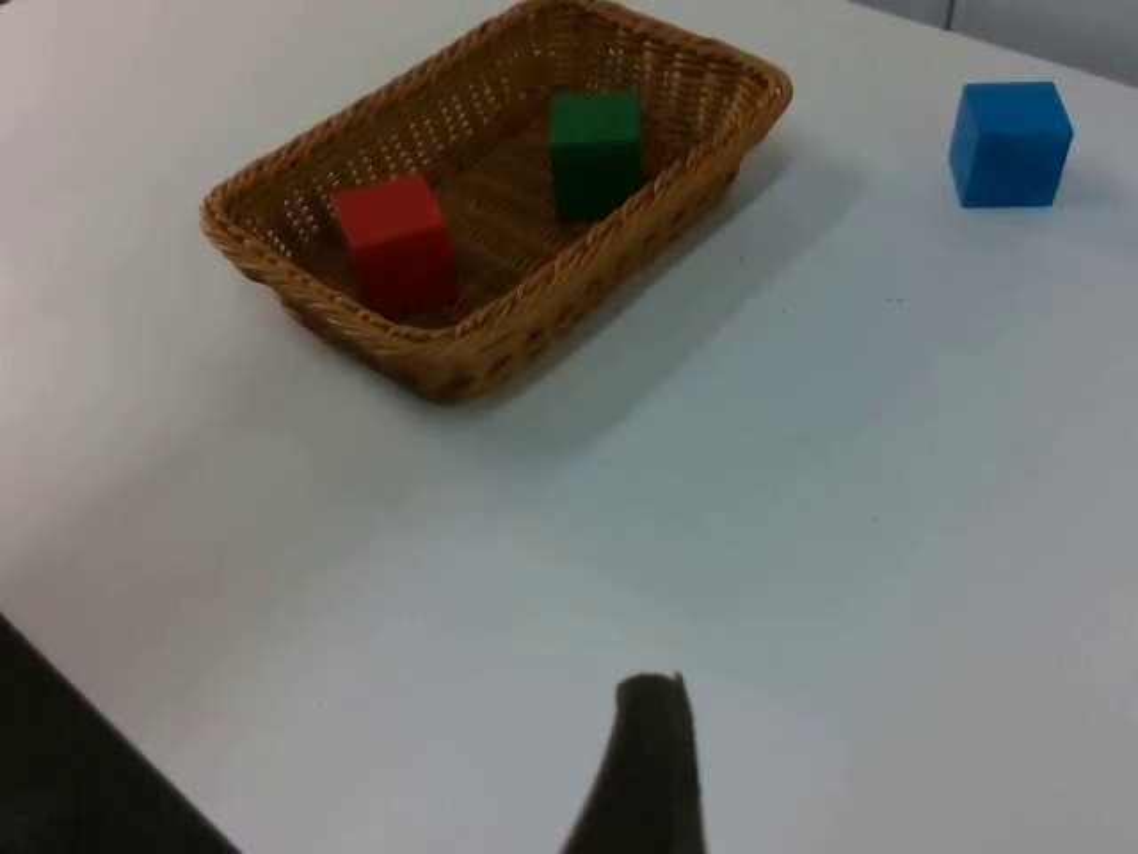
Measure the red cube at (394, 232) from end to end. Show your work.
True span ≈ 6.6 cm
Opposite edges: (381, 183), (417, 310)
Apparent span = sqrt((417 - 381)^2 + (310 - 183)^2) = 132 px
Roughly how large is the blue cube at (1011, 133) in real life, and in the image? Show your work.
True span ≈ 6.5 cm
Opposite edges: (1010, 85), (1013, 206)
Apparent span = sqrt((1013 - 1010)^2 + (206 - 85)^2) = 121 px
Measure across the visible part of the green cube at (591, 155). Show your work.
True span ≈ 4.8 cm
Opposite edges: (550, 158), (640, 153)
Apparent span = sqrt((640 - 550)^2 + (158 - 153)^2) = 90 px
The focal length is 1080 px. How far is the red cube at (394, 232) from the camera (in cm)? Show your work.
Depth = focal length * true span / apparent span = 1080 * 6.6 / 132 = 54.0 cm
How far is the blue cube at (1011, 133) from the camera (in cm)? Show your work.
Depth = focal length * true span / apparent span = 1080 * 6.5 / 121 = 58.0 cm
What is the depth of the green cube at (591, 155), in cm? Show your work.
Depth = focal length * true span / apparent span = 1080 * 4.8 / 90 = 57.6 cm
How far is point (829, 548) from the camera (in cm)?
46.8
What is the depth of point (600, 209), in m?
0.60
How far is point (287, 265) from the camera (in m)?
0.52
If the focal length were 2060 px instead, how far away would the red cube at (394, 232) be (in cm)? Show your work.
Depth = focal length * true span / apparent span = 2060 * 6.6 / 132 = 103.0 cm
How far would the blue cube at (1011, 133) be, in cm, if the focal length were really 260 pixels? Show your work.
Depth = focal length * true span / apparent span = 260 * 6.5 / 121 = 14.0 cm
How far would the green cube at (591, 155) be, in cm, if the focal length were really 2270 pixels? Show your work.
Depth = focal length * true span / apparent span = 2270 * 4.8 / 90 = 121.1 cm
